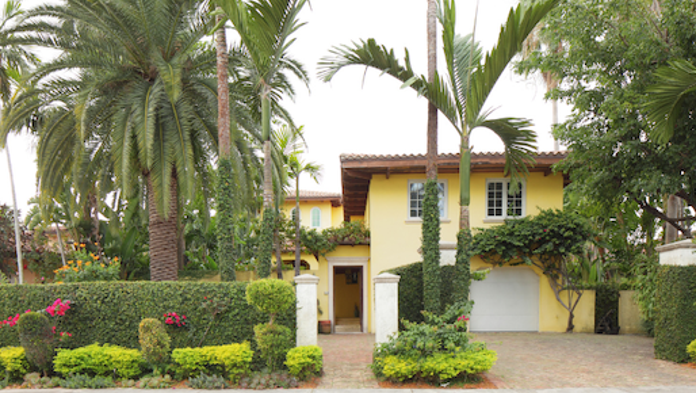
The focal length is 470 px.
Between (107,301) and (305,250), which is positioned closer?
(107,301)

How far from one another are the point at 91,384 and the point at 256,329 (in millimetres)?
2918

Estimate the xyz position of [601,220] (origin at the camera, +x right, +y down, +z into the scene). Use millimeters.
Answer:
(9268, 876, 17594)

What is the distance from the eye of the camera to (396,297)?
347 inches

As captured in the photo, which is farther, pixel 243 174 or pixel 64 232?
pixel 64 232

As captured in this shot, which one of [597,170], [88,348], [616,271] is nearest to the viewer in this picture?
[88,348]

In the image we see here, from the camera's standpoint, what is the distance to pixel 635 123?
11.5 metres

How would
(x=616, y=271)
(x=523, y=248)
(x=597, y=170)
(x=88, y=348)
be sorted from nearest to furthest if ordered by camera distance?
(x=88, y=348) < (x=597, y=170) < (x=523, y=248) < (x=616, y=271)

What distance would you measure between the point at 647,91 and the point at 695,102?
2.04m

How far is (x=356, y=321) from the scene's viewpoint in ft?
72.3

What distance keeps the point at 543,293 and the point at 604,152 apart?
5.91 metres

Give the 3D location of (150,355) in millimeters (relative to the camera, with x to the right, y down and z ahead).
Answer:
(-3440, 2777, 8131)

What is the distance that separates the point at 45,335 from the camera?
27.4ft

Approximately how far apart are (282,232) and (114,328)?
8658mm

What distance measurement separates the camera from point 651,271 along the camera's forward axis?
44.2 feet

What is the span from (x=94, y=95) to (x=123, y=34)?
180cm

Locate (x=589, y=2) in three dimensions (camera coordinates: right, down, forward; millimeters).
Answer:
(5688, -4574, 11458)

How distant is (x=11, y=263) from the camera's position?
785 inches

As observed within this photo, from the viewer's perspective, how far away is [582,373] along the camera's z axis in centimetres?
906

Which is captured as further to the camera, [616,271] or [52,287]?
[616,271]

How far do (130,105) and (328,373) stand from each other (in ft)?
26.7

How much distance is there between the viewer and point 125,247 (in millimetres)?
16080

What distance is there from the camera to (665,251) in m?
11.1
